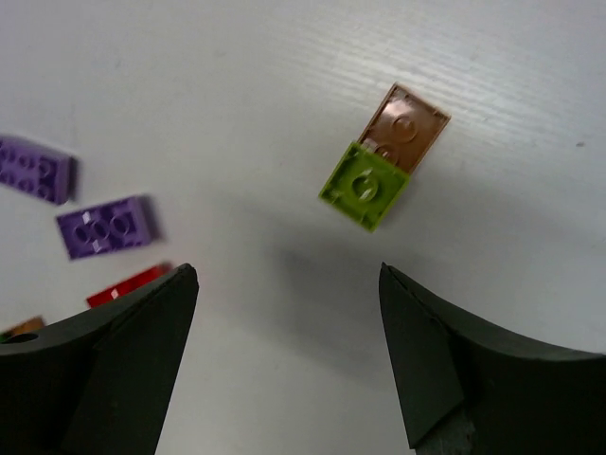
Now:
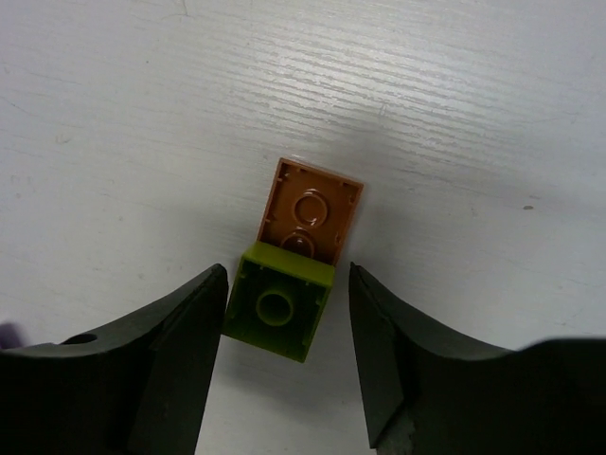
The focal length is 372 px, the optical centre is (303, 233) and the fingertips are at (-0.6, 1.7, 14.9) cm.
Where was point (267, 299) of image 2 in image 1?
[358, 180]
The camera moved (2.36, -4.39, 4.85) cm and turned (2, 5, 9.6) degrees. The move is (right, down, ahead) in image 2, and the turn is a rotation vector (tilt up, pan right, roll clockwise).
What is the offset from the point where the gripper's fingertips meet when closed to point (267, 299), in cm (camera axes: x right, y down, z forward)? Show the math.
Same point in image 1: (358, 180)
Lens distortion: small
Corrected for the turn = (358, 180) rotated by (-2, -5, -9.6) degrees = (317, 188)
Disparity in y = 188 - 299 = -111 px
Pixels from centre = 188 - 233 = -45 px
Depth = (focal length · move down - pixels from centre · move ahead) / disparity = (372 · (-4.39) - (-45) · 4.85) / (-111) = (-1633.08 - (-218.25)) / (-111) = -1414.83 / (-111) = 12.7 cm
Right of the camera = (x - centre x) · depth / focal length = (267 - 303) · 12.7 / 372 = -1.2 cm
Down from the camera = (y - centre y) · depth / focal length = (299 - 233) · 12.7 / 372 = 2.3 cm
From the fingertips = (right, down, depth) - fingertips = (-1.2, 2.3, 12.7) - (-0.6, 1.7, 14.9) = (-0.6, 0.6, -2.2) cm
Would the fingertips close on that exact spot? maybe
